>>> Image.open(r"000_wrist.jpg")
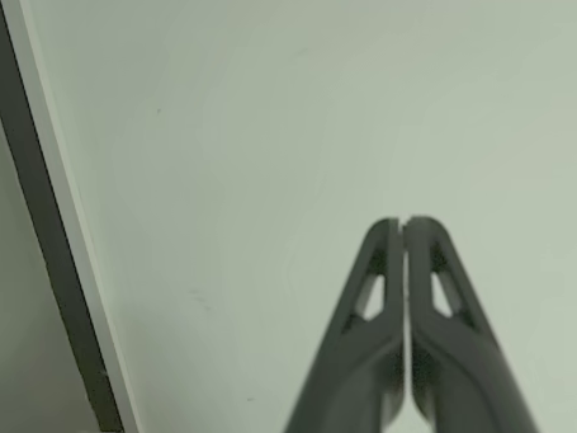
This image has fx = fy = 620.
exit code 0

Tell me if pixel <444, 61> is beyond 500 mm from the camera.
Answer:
yes
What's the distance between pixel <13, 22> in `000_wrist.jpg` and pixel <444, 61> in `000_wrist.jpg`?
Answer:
486 mm
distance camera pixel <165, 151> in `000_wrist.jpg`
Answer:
800 mm
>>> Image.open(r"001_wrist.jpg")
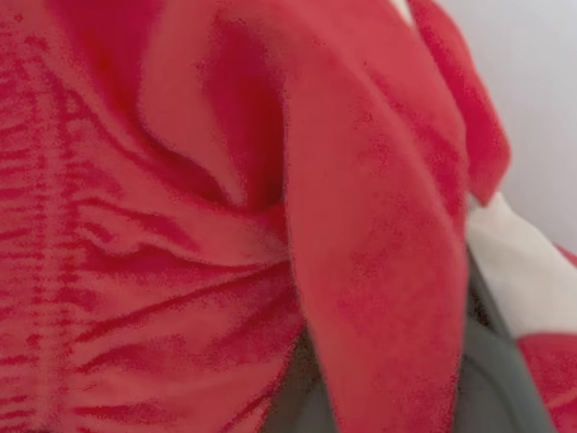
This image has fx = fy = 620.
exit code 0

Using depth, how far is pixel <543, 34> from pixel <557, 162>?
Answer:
27 mm
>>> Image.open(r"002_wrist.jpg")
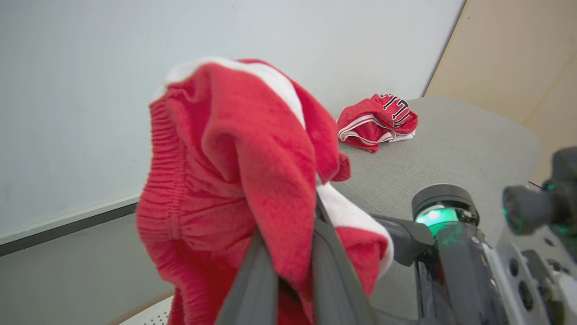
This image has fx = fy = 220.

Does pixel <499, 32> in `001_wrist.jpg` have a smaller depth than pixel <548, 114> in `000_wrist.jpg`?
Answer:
yes
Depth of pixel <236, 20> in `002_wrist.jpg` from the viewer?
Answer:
608 mm
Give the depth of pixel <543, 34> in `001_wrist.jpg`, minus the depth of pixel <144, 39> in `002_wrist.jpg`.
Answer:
-395 mm
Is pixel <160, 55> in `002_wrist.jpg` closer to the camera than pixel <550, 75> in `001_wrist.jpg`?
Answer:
no
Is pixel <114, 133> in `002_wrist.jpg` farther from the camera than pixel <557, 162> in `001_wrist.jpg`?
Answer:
yes
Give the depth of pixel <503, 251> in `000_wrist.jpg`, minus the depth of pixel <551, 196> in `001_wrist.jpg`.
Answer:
664 mm
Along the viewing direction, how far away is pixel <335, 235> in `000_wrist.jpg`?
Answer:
821 mm
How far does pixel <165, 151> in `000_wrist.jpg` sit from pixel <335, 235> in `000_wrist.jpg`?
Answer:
239 mm
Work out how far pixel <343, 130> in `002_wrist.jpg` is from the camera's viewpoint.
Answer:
518 mm
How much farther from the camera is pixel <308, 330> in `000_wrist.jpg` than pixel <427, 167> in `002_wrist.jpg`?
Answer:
414 mm
